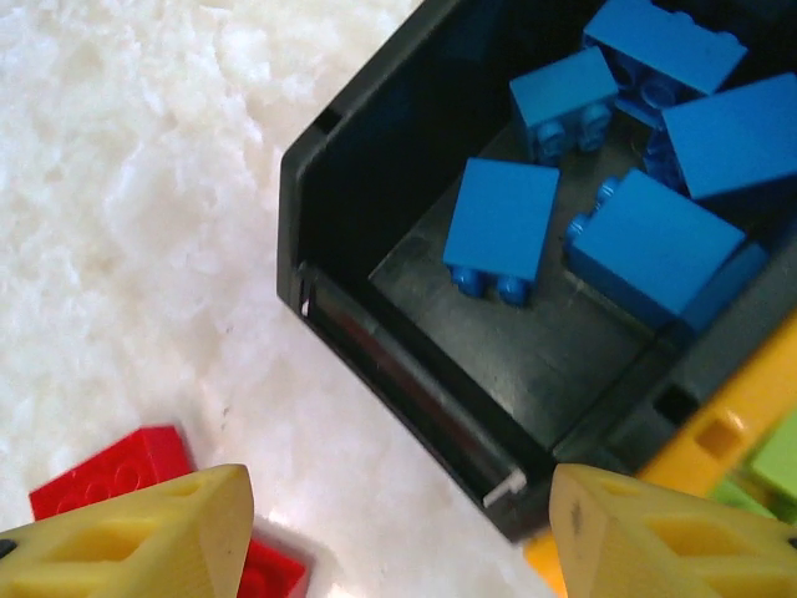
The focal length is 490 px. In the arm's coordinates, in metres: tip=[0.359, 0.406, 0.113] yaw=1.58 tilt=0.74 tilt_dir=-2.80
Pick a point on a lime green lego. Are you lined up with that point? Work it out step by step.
Lime green lego: pixel (775, 461)
Where the gripper would land, going straight down: (458, 464)
Gap right in the image ≈ 0.085 m
Gap up in the image ≈ 0.002 m
Image right, in the arm's axes = (cos(yaw), sin(yaw)) = (cos(1.58), sin(1.58)) = (-0.009, 1.000)
Image up, in the arm's axes = (-sin(yaw), cos(yaw)) = (-1.000, -0.009)
Move = gap right × image right + gap up × image up = 0.085 × (-0.009, 1.000) + 0.002 × (-1.000, -0.009) = (-0.003, 0.085) m
Target = tip + move = (0.359, 0.406) + (-0.003, 0.085) = (0.356, 0.491) m
Distance to move = √((-0.003)² + 0.085²) = 0.085 m
Lined up (within 0.02 m)? 0.085 ≥ 0.02, so no
